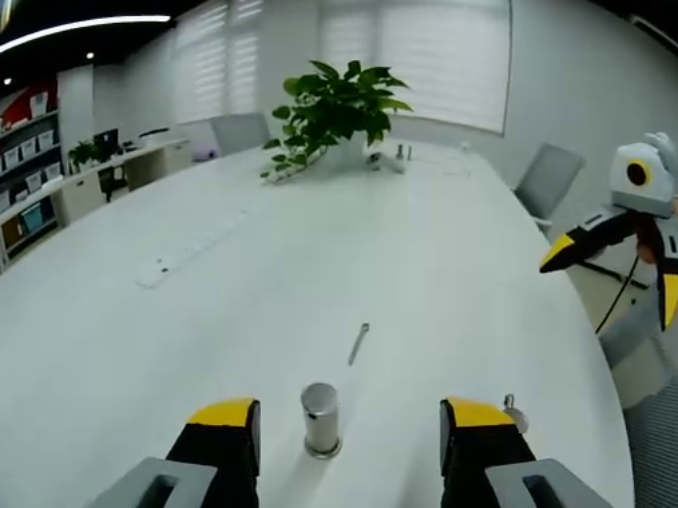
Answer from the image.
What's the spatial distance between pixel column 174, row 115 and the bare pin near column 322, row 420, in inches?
170.8 in.
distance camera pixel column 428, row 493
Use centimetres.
12.5 cm.
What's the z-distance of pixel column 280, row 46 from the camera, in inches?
89.7 in.
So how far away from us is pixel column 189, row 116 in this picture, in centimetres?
307.7 cm.
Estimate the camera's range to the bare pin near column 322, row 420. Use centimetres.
12.8 cm.
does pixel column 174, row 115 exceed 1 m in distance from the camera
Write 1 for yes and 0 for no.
1
